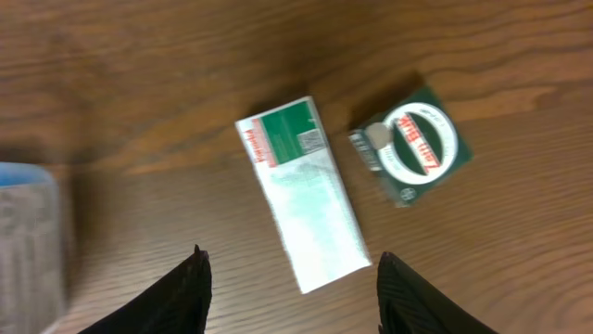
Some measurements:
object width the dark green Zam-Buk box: 6.3 centimeters
